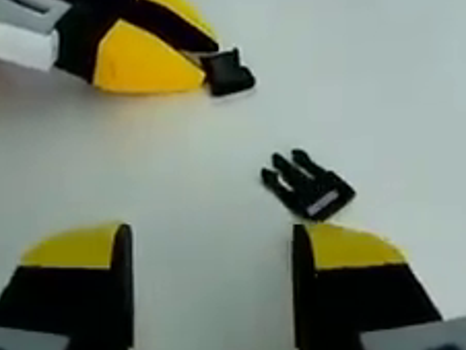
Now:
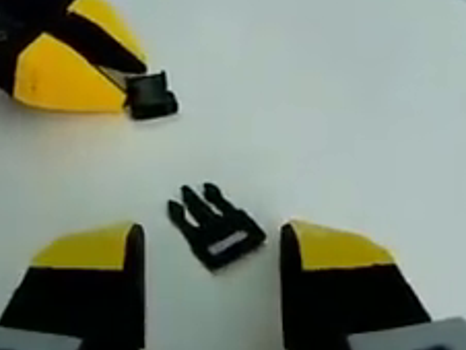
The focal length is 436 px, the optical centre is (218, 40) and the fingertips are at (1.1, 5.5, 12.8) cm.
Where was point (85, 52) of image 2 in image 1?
[162, 35]
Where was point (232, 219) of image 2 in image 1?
[324, 181]
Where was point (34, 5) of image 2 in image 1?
out of view
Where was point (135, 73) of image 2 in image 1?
[208, 52]
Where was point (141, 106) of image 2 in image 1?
[218, 82]
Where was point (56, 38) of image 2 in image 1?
[132, 23]
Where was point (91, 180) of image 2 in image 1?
[175, 157]
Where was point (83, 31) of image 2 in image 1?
[155, 15]
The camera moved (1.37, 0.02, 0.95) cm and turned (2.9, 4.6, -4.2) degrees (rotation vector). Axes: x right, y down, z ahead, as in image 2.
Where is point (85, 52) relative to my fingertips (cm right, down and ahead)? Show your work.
Same point in image 1: (162, 35)
Lens distortion: too large to triangulate
Depth by eye ≈ 19.9 cm
Right of the camera ≈ -6.3 cm
Down from the camera ≈ 0.6 cm
From the fingertips = (right, down, depth) - fingertips = (-6.3, 0.6, 19.9) - (1.1, 5.5, 12.8) = (-7.4, -4.9, 7.1) cm
Is that point where the fingertips would close? no
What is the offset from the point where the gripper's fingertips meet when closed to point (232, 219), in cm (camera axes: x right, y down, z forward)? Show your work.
Same point in image 1: (324, 181)
Lens distortion: too large to triangulate
Depth by eye ≈ 13.3 cm
Right of the camera ≈ 0.5 cm
Down from the camera ≈ 5.8 cm
From the fingertips = (right, down, depth) - fingertips = (0.5, 5.8, 13.3) - (1.1, 5.5, 12.8) = (-0.6, 0.3, 0.5) cm
Is that point where the fingertips would close? maybe
